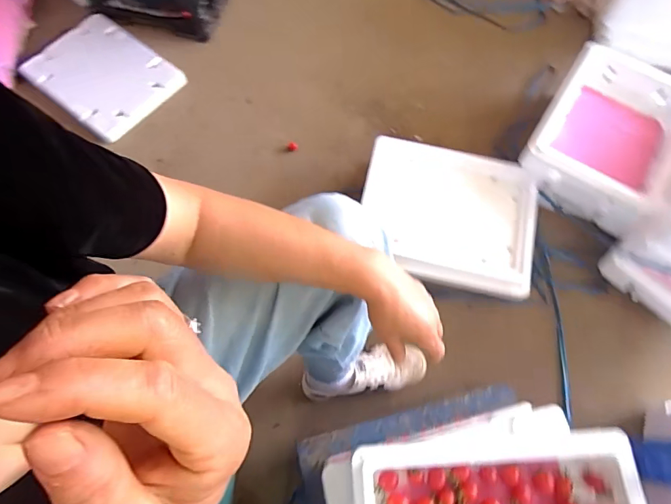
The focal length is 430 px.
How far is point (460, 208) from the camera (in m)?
0.88
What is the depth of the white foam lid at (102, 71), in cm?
114.4
